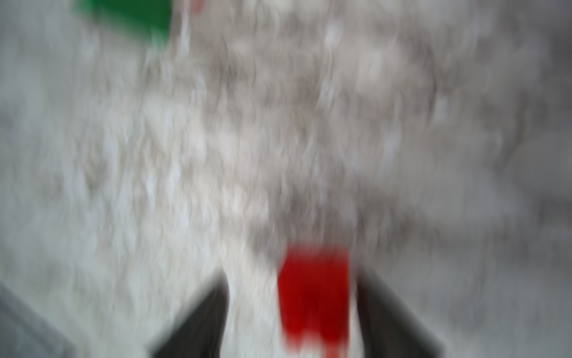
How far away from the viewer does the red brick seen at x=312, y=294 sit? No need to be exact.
8 centimetres.

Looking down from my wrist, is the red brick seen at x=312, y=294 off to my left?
No.

